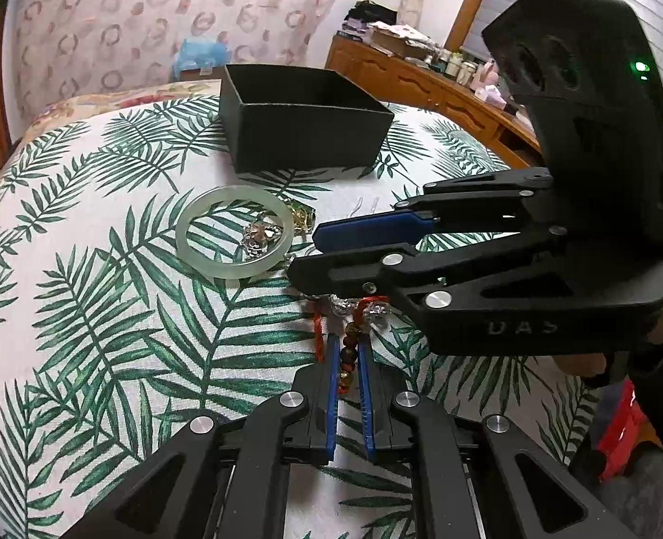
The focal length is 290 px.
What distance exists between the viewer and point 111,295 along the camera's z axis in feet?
0.397

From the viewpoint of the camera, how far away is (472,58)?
4.563 ft

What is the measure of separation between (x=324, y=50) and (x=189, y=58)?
1.037m

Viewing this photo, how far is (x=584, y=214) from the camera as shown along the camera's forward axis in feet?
0.235

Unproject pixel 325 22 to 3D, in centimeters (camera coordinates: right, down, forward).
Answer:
(-8.1, -185.5, 160.2)

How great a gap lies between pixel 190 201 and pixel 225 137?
0.089 metres

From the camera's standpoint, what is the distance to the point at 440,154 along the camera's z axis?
0.330 meters

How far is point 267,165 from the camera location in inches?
8.27

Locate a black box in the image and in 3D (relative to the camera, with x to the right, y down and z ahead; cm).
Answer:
(302, 123), at (-2.2, -10.5, 19.1)

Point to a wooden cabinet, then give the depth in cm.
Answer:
(425,85), 129.2 cm

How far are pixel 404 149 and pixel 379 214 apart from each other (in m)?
0.208

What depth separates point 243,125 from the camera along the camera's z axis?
6.83 inches

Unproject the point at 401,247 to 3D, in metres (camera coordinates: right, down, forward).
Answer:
(0.025, -0.008, 0.104)

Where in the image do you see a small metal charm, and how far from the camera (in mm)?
(260,237), 168 mm

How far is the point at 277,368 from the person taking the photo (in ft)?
0.410

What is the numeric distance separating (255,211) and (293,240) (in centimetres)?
3.5

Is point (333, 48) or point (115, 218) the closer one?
point (115, 218)

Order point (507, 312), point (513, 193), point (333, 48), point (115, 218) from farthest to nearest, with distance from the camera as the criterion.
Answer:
point (333, 48) > point (115, 218) > point (513, 193) > point (507, 312)

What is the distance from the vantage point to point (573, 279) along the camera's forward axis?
5.7 cm

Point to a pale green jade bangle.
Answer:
[230, 237]

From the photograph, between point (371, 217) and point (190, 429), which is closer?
point (190, 429)

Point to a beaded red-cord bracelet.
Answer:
(347, 355)
